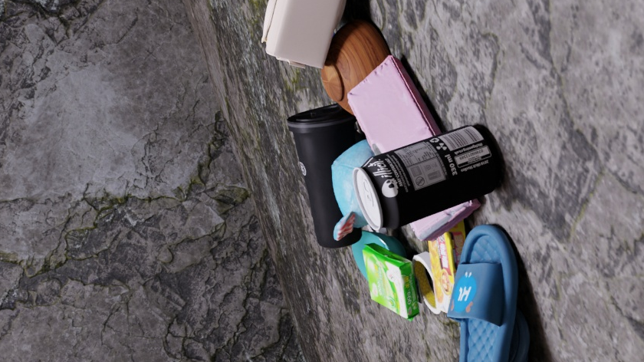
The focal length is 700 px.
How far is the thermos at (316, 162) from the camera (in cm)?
109.9
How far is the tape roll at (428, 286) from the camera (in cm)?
106.6
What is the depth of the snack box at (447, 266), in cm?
91.1
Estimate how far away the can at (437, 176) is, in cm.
75.8
